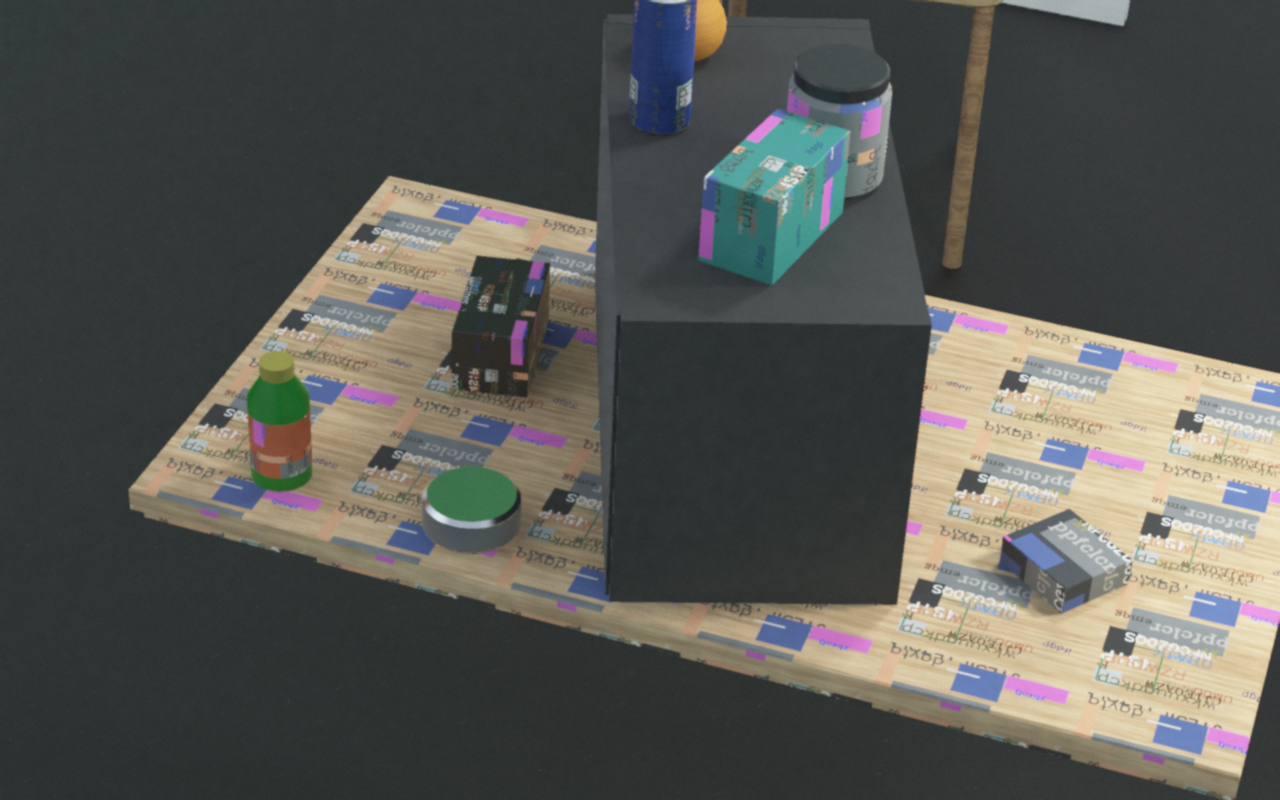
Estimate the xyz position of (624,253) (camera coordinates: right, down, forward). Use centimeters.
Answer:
(-1.2, -11.8, 219.5)

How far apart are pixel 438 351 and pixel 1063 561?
0.633m

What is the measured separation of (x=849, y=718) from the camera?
3235mm

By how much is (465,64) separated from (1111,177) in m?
1.061

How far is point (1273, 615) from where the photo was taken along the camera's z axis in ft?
7.562

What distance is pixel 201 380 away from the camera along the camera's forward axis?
3732mm

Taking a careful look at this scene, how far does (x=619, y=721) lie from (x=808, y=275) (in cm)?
115.1

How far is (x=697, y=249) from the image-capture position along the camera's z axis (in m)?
2.204

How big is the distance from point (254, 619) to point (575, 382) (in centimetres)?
94.3

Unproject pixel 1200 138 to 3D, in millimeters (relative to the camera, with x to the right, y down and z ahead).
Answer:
(896, -418, 4367)

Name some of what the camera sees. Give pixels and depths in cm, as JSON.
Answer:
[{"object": "bottle", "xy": [279, 425], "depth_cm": 234.5}]

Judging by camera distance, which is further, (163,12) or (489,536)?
(163,12)

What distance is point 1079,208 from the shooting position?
13.717 ft

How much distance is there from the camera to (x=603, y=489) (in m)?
2.362

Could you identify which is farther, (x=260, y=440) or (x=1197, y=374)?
(x=1197, y=374)

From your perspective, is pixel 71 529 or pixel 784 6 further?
pixel 784 6

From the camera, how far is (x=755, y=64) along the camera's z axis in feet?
8.052

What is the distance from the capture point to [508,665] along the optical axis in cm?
328.7
